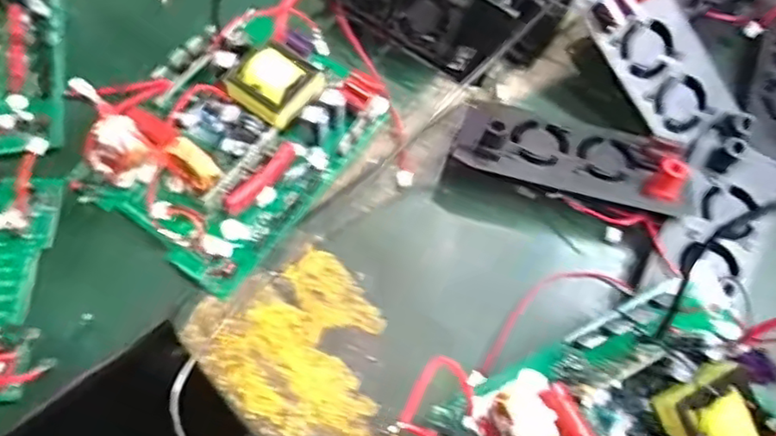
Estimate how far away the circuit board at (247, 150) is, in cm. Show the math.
Opposite edges: (296, 8), (108, 209)
True span ≈ 16.5 cm
Apparent span = √((296 − 108)² + (209 − 8)²) = 275 px
Focal length ≈ 640 px
Depth = focal length × true span ÷ apparent span = 640 × 16.5 ÷ 275 = 38.4 cm
